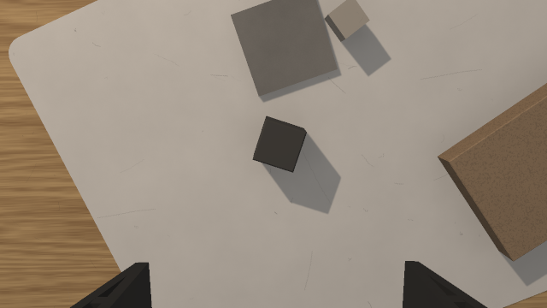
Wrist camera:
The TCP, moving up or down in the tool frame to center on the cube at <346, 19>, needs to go 10.2 centimetres up.
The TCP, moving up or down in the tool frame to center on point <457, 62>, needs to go 6.9 centimetres up.
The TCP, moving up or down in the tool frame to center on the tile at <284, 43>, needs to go 8.5 centimetres up.
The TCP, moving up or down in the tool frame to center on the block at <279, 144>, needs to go 0.4 centimetres up.
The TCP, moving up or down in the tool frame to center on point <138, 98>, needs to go 3.8 centimetres up.
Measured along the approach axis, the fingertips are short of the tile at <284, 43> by 25.6 centimetres.
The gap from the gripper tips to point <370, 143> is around 27.2 centimetres.
